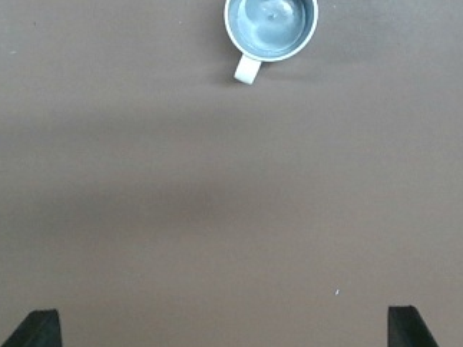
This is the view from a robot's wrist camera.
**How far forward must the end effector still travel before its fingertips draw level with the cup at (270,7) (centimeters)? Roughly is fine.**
42 cm.

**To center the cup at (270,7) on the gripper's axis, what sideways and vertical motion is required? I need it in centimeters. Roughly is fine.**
Right 2 cm; up 12 cm.

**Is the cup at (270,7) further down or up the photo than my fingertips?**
Up.

